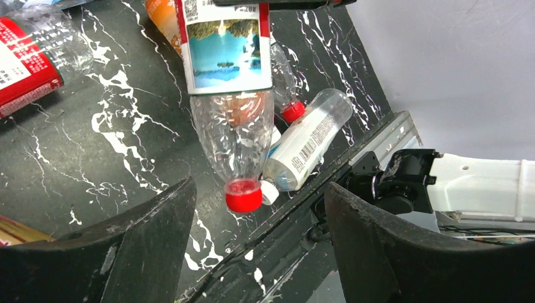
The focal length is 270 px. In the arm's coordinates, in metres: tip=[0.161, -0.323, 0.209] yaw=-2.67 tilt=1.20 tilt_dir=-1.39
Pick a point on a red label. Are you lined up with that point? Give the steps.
Red label: pixel (30, 78)
Spot straight below the gripper: (160, 203)
Offset right in the picture ~ -0.122 m
Offset up in the picture ~ 0.090 m
Picture right, in the arm's axes = (cos(yaw), sin(yaw)) = (cos(-2.67), sin(-2.67)) = (-0.891, -0.454)
Picture up, in the arm's axes = (-sin(yaw), cos(yaw)) = (0.454, -0.891)
Move = offset right * picture right + offset up * picture up = -0.122 * (-0.891, -0.454) + 0.090 * (0.454, -0.891) = (0.150, -0.025) m
Target = tip + move = (0.161, -0.323) + (0.150, -0.025) = (0.311, -0.348) m
Length of the move = sqrt(0.150**2 + (-0.025)**2) = 0.152 m
Lined up (within 0.02 m)? 0.152 >= 0.02, so no
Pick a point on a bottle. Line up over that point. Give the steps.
Bottle: pixel (298, 151)
Spot straight below the gripper: (160, 203)
Offset right in the picture ~ 0.149 m
Offset up in the picture ~ 0.068 m
Picture right, in the arm's axes = (cos(yaw), sin(yaw)) = (cos(-2.67), sin(-2.67)) = (-0.891, -0.454)
Picture up, in the arm's axes = (-sin(yaw), cos(yaw)) = (0.454, -0.891)
Move = offset right * picture right + offset up * picture up = 0.149 * (-0.891, -0.454) + 0.068 * (0.454, -0.891) = (-0.102, -0.128) m
Target = tip + move = (0.161, -0.323) + (-0.102, -0.128) = (0.059, -0.451) m
Length of the move = sqrt((-0.102)**2 + (-0.128)**2) = 0.164 m
Already lined up (within 0.02 m)? 0.164 >= 0.02, so no
